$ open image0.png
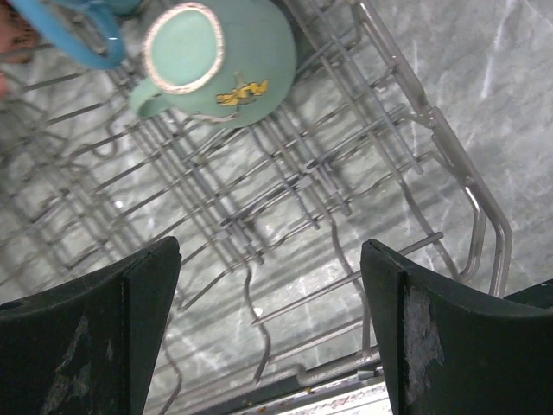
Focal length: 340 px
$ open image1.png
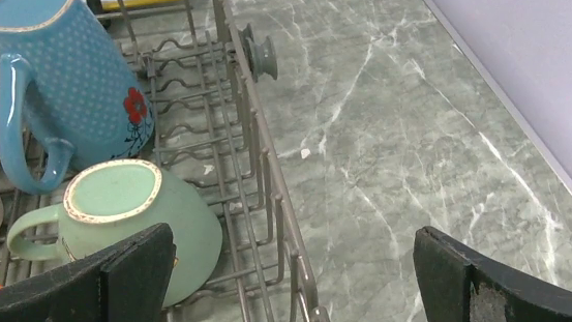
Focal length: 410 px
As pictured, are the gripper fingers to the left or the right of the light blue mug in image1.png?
right
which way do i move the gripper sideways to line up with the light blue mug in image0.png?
left
